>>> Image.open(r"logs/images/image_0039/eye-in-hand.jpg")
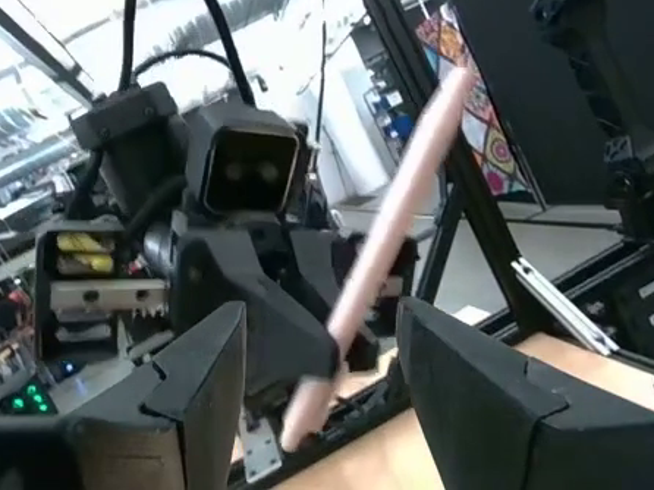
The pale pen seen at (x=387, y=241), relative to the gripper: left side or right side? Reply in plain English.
Right!

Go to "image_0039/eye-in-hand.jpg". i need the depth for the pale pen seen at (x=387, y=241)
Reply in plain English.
About 5.8 in.

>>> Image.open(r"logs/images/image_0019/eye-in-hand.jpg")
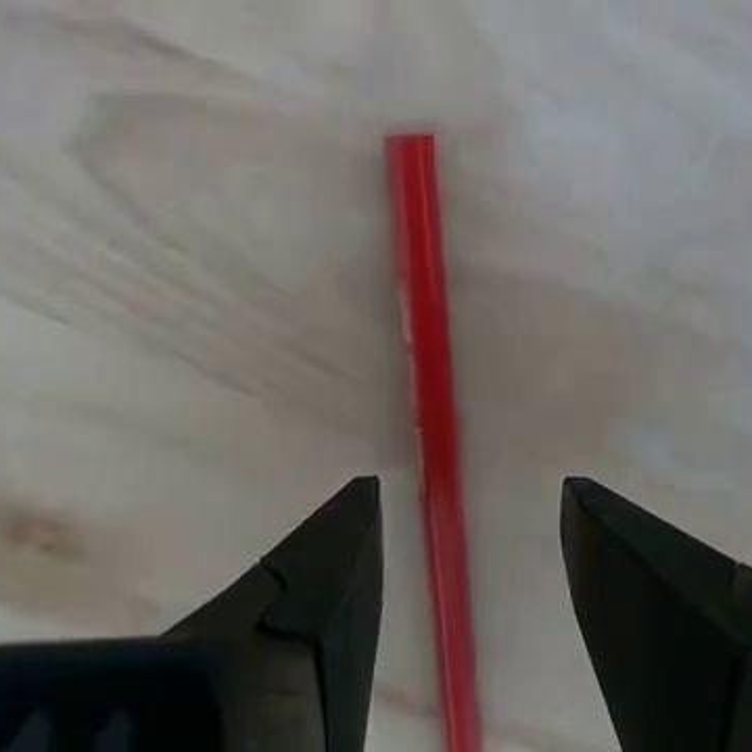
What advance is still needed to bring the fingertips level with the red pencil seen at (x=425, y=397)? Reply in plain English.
About 0.4 in along the axis.

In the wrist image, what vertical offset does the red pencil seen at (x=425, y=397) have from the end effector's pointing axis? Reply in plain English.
0.5 in up relative to the gripper axis.

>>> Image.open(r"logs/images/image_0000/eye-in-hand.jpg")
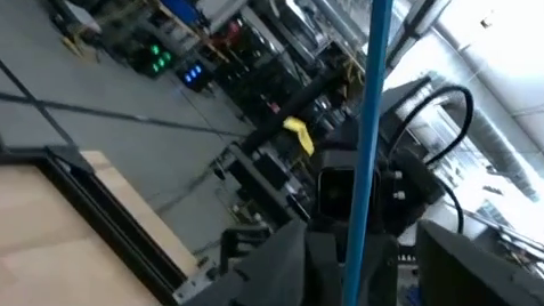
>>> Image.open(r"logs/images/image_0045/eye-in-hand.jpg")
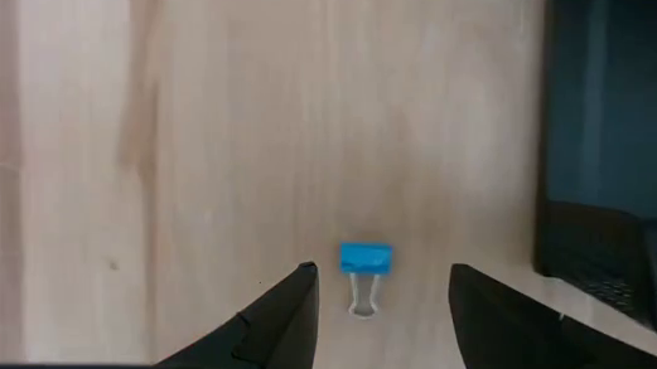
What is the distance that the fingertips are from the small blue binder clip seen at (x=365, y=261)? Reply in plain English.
Something like 0.7 in.

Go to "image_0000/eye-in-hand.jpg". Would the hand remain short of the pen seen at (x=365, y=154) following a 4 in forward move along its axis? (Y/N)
N

